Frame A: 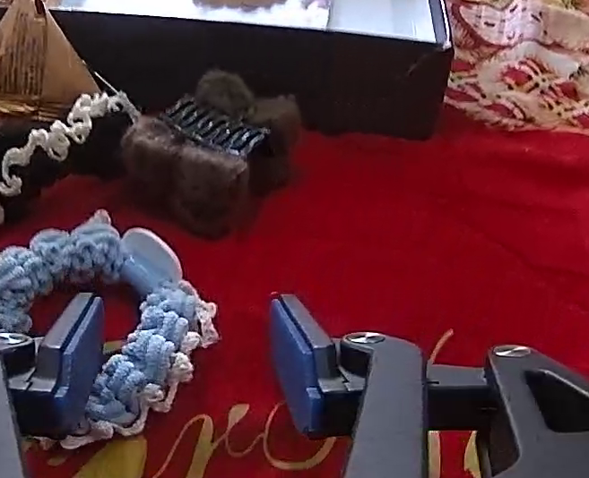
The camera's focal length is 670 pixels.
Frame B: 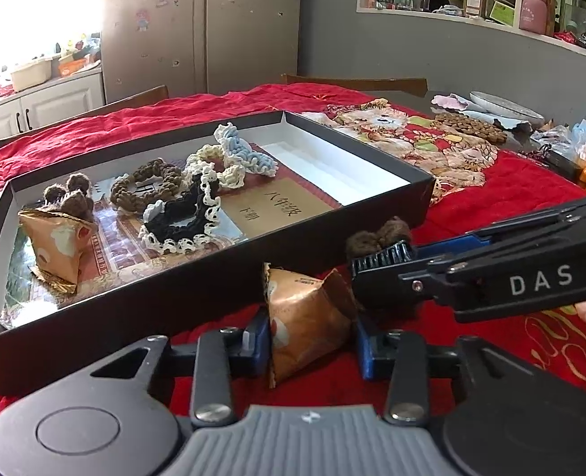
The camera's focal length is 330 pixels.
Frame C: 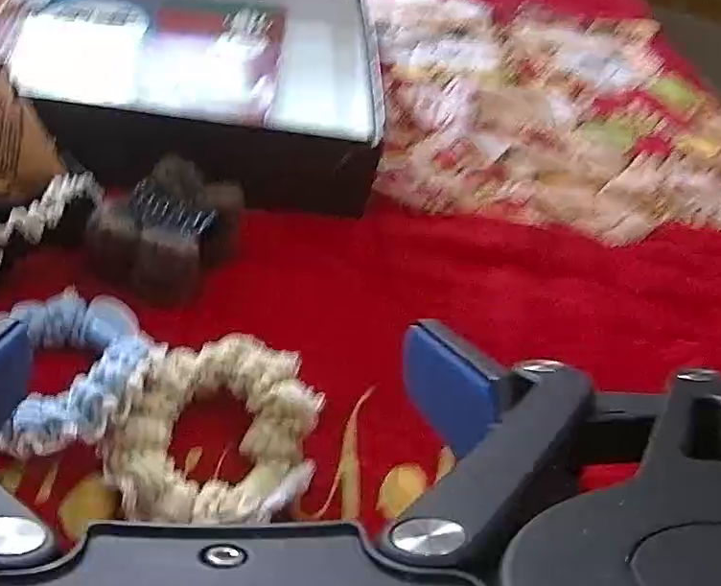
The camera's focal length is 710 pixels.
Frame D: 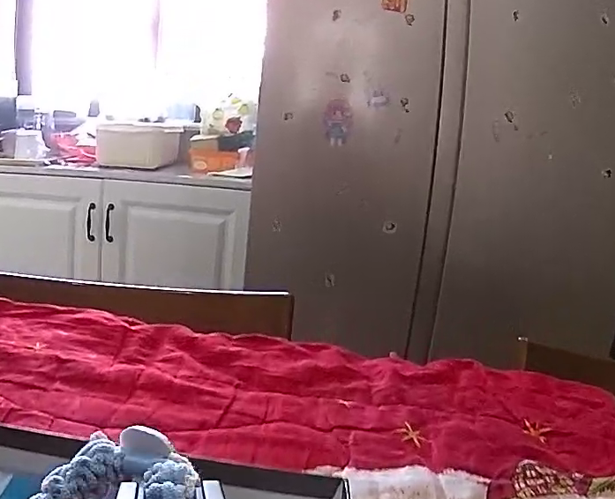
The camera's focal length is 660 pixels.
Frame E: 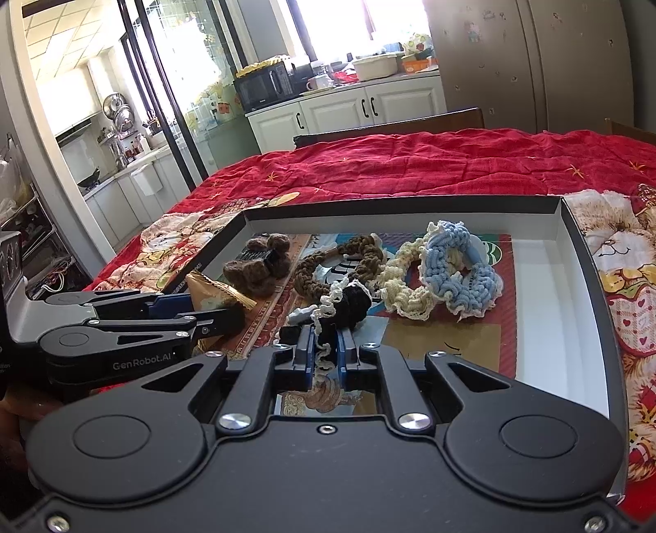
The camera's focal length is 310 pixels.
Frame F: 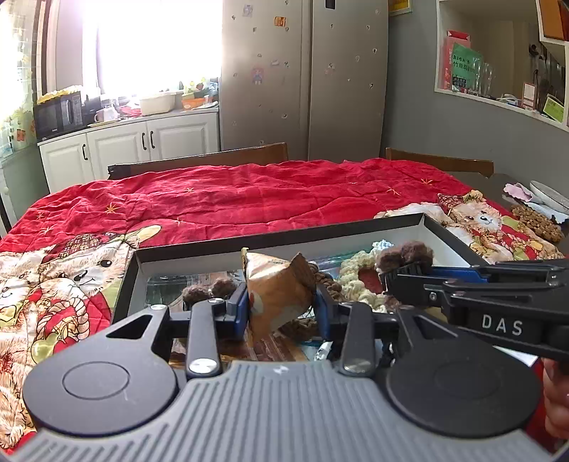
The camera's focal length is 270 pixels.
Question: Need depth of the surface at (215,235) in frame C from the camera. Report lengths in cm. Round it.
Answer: 26 centimeters

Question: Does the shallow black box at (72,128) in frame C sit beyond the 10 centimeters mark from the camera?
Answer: yes

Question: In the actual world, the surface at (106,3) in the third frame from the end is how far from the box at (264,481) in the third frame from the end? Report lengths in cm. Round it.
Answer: 220 centimeters

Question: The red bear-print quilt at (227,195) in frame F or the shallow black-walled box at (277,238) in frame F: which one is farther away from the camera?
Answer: the red bear-print quilt

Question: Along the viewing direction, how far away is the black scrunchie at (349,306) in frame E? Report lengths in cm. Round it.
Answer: 14 centimeters

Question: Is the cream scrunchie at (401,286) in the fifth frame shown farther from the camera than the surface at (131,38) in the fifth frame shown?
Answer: no

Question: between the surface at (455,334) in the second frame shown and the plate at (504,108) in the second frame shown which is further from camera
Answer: the plate at (504,108) in the second frame shown

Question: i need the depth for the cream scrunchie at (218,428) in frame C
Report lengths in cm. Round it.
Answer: 21 centimeters

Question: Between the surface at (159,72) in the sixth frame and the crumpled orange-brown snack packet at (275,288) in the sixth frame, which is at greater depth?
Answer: the surface at (159,72) in the sixth frame

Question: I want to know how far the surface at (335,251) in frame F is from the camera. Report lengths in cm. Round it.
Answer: 26 centimeters

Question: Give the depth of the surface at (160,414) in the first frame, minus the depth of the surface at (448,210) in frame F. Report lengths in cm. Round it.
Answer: -21 centimeters

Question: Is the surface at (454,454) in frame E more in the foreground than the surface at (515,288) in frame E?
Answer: yes

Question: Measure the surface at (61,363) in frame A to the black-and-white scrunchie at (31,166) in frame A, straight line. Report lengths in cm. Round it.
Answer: 11 centimeters

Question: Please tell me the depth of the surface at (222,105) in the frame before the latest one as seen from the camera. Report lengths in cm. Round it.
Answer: 190 centimeters

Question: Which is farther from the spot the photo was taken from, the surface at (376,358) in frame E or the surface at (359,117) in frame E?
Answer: the surface at (359,117) in frame E

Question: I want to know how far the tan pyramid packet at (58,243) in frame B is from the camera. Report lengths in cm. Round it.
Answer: 17 centimeters

